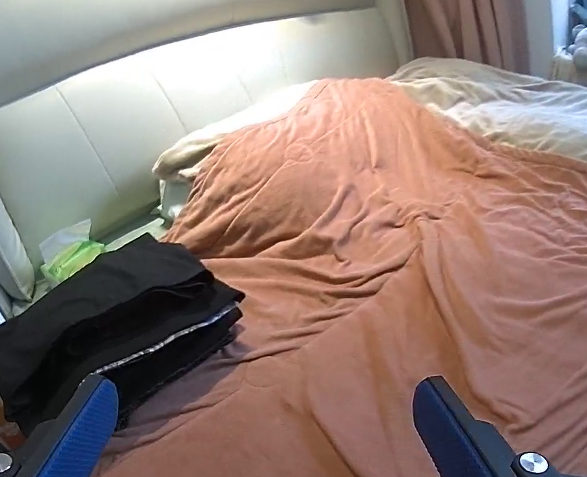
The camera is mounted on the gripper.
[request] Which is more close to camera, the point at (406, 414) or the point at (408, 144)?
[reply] the point at (406, 414)
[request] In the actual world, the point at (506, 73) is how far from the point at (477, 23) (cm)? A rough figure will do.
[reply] 28 cm
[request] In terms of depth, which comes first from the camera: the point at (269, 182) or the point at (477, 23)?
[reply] the point at (269, 182)
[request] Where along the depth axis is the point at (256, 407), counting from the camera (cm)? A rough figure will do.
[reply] 44 cm
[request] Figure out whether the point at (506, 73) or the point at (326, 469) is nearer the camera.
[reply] the point at (326, 469)
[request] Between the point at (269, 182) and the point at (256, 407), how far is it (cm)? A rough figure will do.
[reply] 42 cm
